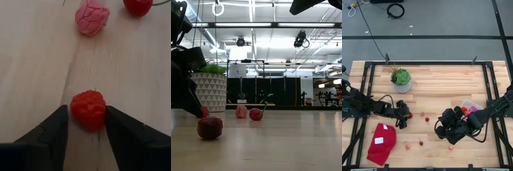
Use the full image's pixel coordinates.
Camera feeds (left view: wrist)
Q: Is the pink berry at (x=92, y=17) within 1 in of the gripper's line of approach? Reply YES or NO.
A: NO
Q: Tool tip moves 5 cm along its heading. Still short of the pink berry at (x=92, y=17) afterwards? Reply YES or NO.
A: NO
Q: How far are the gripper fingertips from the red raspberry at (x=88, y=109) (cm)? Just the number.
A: 1.0
